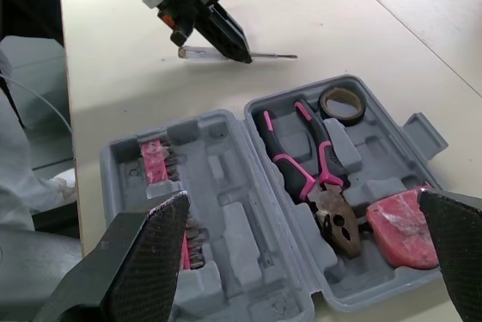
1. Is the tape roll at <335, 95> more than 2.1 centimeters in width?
Yes.
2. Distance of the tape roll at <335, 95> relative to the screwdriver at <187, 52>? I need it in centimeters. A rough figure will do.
17 centimeters.
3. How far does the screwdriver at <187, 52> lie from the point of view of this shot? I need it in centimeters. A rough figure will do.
37 centimeters.
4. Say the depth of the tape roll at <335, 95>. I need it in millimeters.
327 millimeters.
